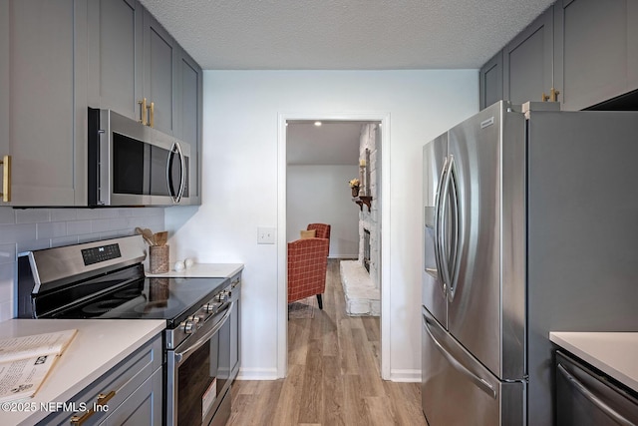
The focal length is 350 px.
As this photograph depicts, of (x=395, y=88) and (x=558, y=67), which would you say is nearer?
(x=558, y=67)

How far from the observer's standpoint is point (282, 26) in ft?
6.64

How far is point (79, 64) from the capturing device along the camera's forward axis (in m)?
1.32

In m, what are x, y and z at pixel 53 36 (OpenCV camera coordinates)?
(-0.90, -0.60, 1.21)

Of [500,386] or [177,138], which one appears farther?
[177,138]

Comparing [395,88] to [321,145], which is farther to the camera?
[321,145]

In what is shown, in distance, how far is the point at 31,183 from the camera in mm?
1110

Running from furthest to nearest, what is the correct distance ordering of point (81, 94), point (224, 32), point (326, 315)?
point (326, 315) > point (224, 32) > point (81, 94)

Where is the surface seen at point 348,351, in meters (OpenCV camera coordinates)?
(0.26, 1.25, 3.19)

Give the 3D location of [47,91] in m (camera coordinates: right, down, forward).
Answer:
(-0.90, -0.40, 1.18)

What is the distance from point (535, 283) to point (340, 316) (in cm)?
301

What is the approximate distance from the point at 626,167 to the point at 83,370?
197 centimetres

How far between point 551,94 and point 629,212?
74cm

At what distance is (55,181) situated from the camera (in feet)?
3.99

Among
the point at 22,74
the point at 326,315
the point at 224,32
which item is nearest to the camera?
the point at 22,74

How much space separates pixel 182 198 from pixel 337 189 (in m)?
6.62

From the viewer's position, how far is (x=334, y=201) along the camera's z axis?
28.5 feet

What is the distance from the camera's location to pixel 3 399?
79 centimetres

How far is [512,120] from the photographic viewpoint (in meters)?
1.38

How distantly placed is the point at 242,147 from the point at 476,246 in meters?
1.83

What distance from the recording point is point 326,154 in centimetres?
778

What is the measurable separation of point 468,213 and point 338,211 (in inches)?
279

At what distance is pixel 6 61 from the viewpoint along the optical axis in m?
1.03
